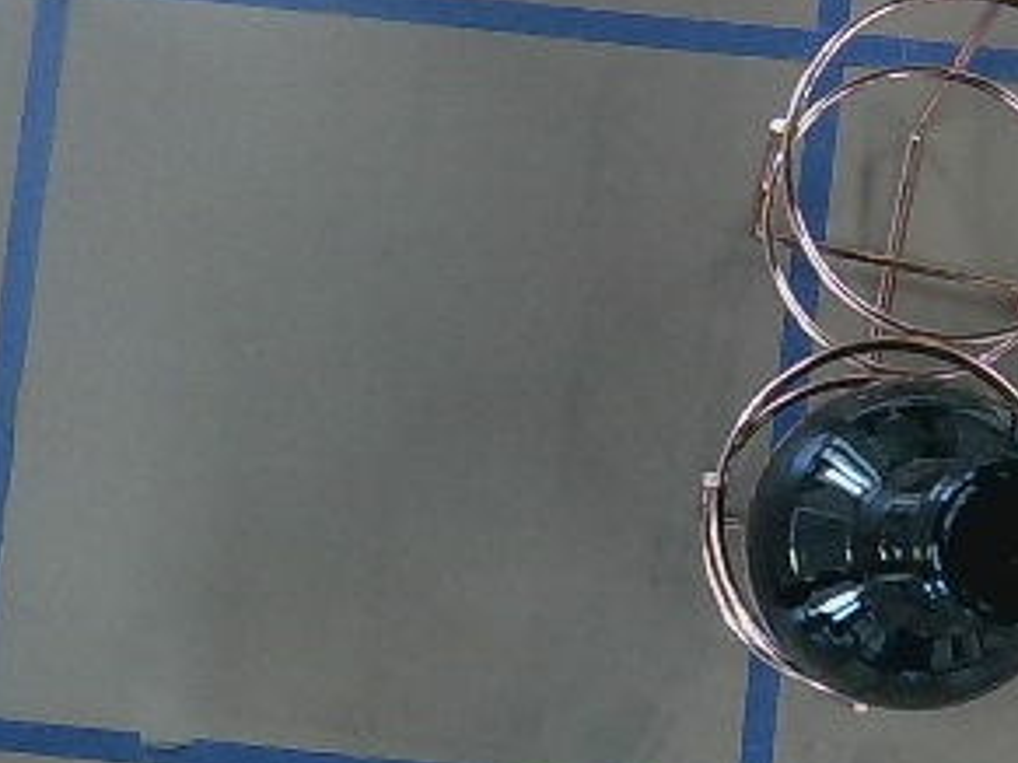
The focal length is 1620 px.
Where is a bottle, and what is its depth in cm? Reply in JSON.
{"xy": [921, 540], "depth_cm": 25.2}
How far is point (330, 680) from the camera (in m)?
0.500
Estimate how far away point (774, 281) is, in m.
0.501
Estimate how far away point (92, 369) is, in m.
0.502
